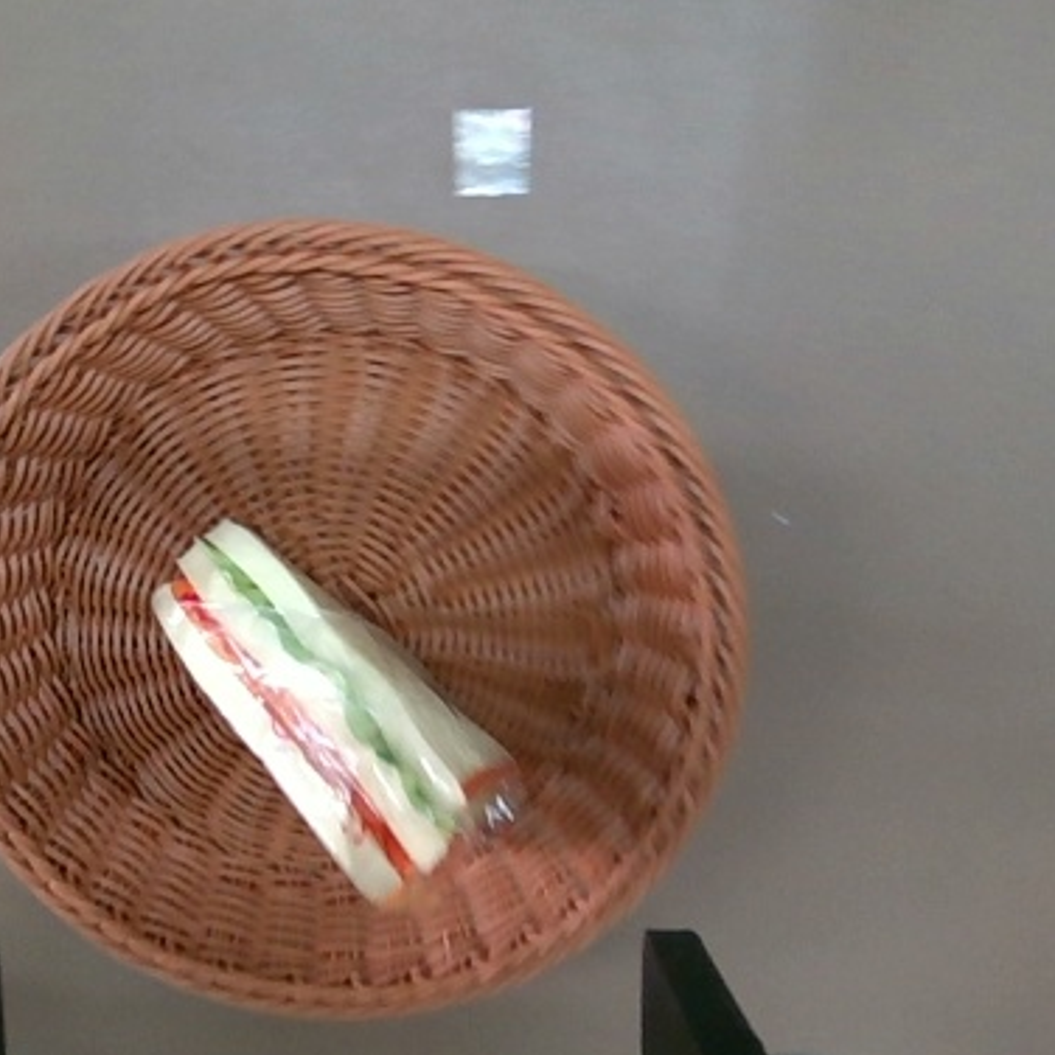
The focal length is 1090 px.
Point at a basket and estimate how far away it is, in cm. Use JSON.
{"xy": [54, 484], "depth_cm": 40.4}
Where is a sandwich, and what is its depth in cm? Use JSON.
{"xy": [335, 747], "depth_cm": 34.4}
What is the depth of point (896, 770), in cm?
44.5
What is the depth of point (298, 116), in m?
0.39
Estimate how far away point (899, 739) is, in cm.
44.1
